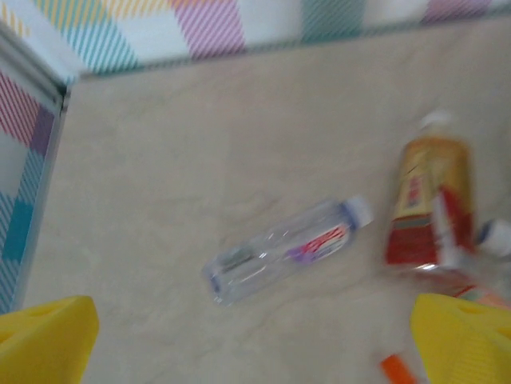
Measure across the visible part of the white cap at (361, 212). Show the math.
Actual size ≈ 3.2 cm
Edge pixels: (353, 197), (367, 223)
Apparent size = √((367 - 353)² + (223 - 197)²) = 30 px
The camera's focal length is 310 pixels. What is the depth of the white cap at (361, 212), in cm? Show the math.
Depth = focal length × actual size / apparent size = 310 × 3.2 / 30 = 33.1 cm
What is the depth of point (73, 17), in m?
0.428
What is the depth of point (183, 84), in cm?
47.4
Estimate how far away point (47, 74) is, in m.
0.508
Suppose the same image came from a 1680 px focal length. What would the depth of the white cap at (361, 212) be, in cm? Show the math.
Depth = focal length × actual size / apparent size = 1680 × 3.2 / 30 = 179.2 cm
